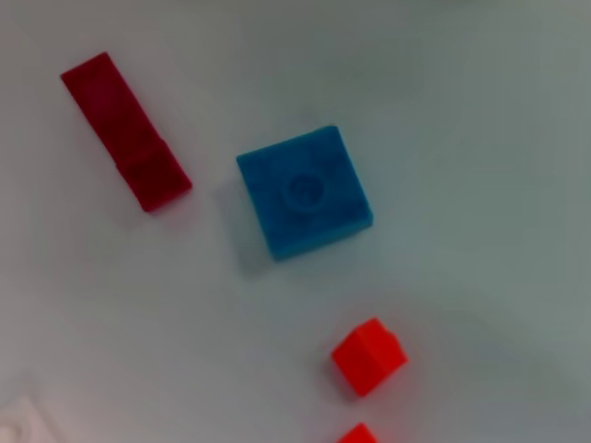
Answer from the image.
A string stretched from the blue block at (304, 190) to the dark red block at (126, 130) would measure 2.2 inches.
The dark red block at (126, 130) has a width of 0.6 inches.
At full length, the dark red block at (126, 130) measures close to 2.0 inches.
